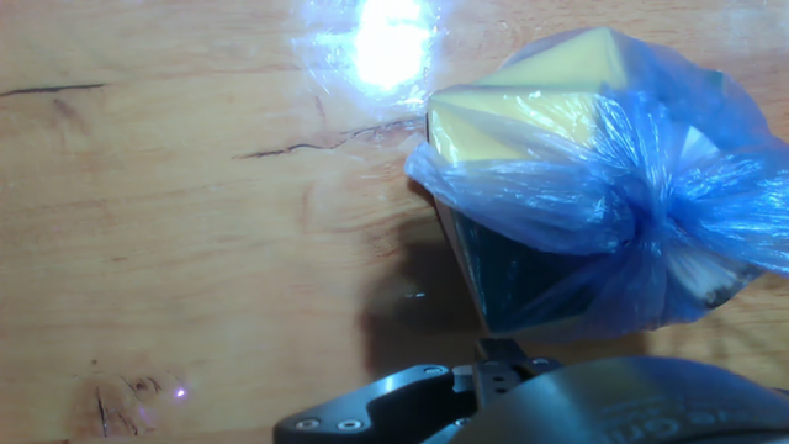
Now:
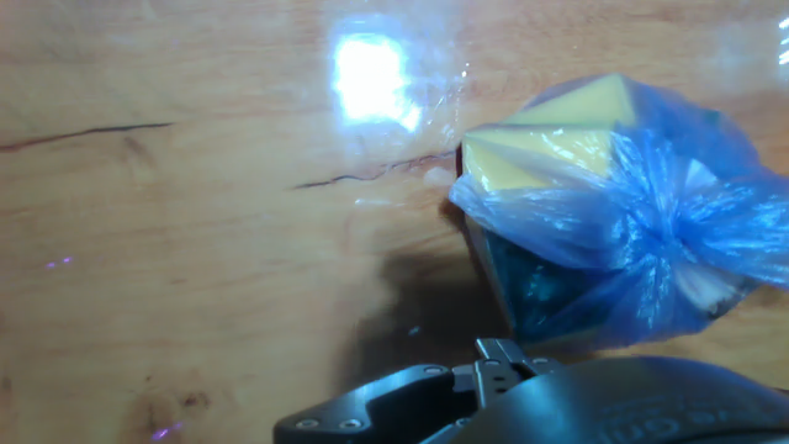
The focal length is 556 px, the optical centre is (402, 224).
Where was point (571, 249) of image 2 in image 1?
[546, 230]
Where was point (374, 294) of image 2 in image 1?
[336, 275]
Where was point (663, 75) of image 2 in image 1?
[662, 30]
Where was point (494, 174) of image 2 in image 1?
[463, 143]
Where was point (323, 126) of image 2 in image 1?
[276, 87]
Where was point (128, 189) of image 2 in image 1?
[60, 158]
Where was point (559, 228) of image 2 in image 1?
[531, 207]
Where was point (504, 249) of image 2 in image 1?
[475, 229]
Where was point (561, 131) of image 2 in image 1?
[538, 93]
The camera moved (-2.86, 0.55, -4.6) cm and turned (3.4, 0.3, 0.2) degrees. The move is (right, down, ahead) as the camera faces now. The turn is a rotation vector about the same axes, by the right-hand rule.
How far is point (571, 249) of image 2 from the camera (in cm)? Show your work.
In image 1: (546, 230)
Lens distortion: small
With the camera's turn undone = (546, 230) rotated by (-3.4, -0.3, -0.2) degrees = (543, 263)
Disparity in x = 543 − 571 = -28 px
Pixels from centre = 543 − 402 = 141 px
Depth = (focal length × move right − pixels from centre × move ahead) ÷ disparity = (556 × (-2.86) − 141 × (-4.6)) ÷ (-28) = (-1590.16 − (-648.6)) ÷ (-28) = -941.56 ÷ (-28) = 33.6 cm
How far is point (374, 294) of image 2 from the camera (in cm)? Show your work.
In image 1: (336, 275)
Lens distortion: small
With the camera's turn undone = (336, 275) rotated by (-3.4, -0.3, -0.2) degrees = (333, 309)
Disparity in x = 333 − 374 = -41 px
Pixels from centre = 333 − 402 = -69 px
Depth = (focal length × move right − pixels from centre × move ahead) ÷ disparity = (556 × (-2.86) − (-69) × (-4.6)) ÷ (-41) = (-1590.16 − 317.4) ÷ (-41) = -1907.56 ÷ (-41) = 46.5 cm
